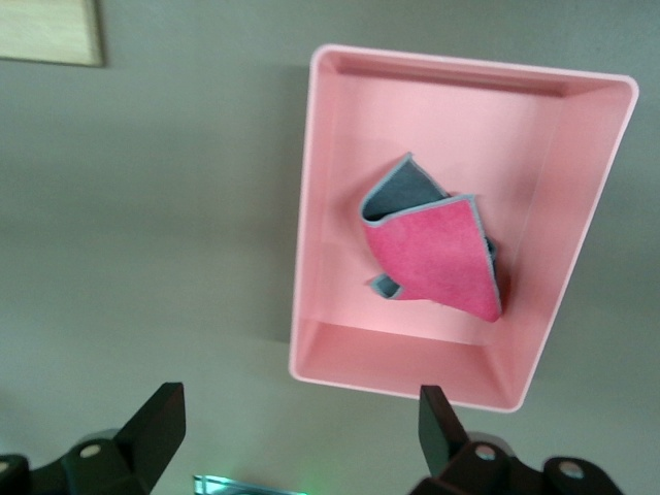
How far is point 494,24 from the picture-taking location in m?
0.366

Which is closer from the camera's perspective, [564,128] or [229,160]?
[564,128]

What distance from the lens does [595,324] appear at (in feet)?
1.547

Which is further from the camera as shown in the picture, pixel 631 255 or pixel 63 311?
pixel 63 311

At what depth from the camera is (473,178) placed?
0.426 meters

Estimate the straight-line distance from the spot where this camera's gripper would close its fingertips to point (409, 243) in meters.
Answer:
0.288

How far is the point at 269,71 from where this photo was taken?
0.406 meters

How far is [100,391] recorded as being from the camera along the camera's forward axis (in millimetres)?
605

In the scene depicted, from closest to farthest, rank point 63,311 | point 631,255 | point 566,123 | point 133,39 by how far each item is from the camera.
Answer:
1. point 566,123
2. point 133,39
3. point 631,255
4. point 63,311

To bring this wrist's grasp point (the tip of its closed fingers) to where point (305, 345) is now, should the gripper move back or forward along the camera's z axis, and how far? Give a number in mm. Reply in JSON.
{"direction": "forward", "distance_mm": 295}

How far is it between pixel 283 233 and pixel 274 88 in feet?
0.527

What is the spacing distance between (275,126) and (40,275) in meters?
0.389

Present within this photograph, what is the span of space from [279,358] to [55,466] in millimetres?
449

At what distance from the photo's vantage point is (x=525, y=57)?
1.226 ft

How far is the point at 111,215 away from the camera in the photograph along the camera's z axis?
0.488 m

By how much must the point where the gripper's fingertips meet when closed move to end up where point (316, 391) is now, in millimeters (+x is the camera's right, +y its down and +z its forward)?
(-12, 139, 394)

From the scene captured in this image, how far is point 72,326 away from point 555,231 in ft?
2.043

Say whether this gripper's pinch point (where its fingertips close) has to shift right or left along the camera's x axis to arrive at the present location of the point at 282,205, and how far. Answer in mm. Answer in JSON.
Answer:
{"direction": "left", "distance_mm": 47}

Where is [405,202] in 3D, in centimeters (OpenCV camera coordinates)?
(7.8, -5.0, 42.6)

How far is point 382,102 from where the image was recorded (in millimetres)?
405

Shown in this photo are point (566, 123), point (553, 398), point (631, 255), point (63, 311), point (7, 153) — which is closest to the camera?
point (566, 123)

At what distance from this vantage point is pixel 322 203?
437mm

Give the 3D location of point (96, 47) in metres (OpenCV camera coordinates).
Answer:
(-0.244, -0.208, 0.407)

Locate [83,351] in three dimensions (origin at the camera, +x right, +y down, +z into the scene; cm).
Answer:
(-36.4, 14.9, 57.7)

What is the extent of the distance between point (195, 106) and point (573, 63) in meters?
0.379

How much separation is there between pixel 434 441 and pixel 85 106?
49.1 cm

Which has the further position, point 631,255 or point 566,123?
point 631,255
